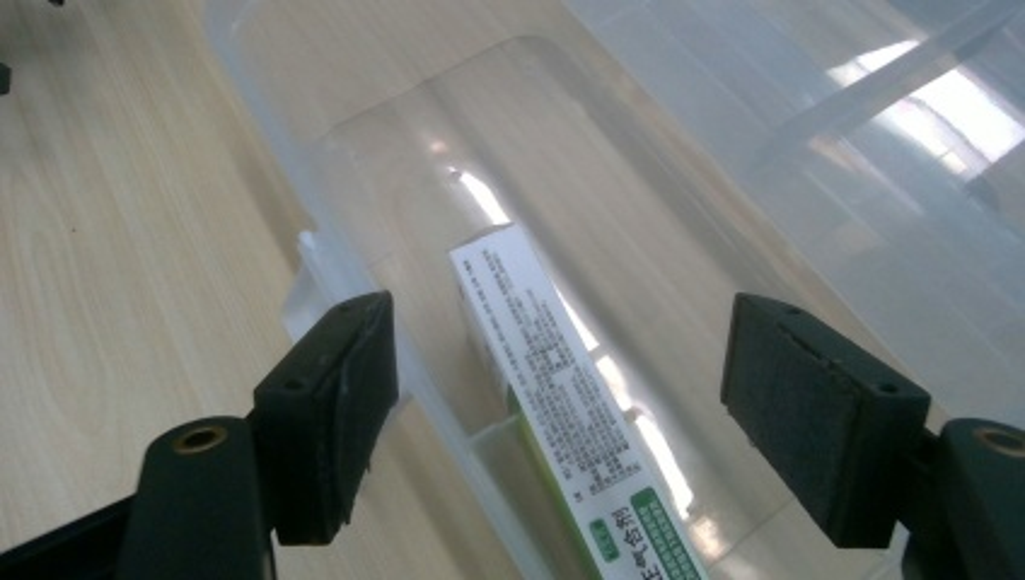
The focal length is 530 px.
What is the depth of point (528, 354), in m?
0.17
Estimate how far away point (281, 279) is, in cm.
28.1
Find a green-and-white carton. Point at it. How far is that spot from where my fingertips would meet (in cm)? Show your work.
Where the fingertips would meet: pixel (553, 320), depth ~ 11.2 cm
Green-and-white carton: pixel (569, 399), depth ~ 16.5 cm
Forward = object depth - fingertip depth = 16.5 - 11.2 = 5.3 cm
Right of the fingertips ~ 0.9 cm
Down from the fingertips ~ 2.8 cm
Total distance = sqrt(forward**2 + right**2 + down**2) = sqrt(5.3**2 + 0.9**2 + 2.8**2) = 6.1 cm
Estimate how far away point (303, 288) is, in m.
0.20
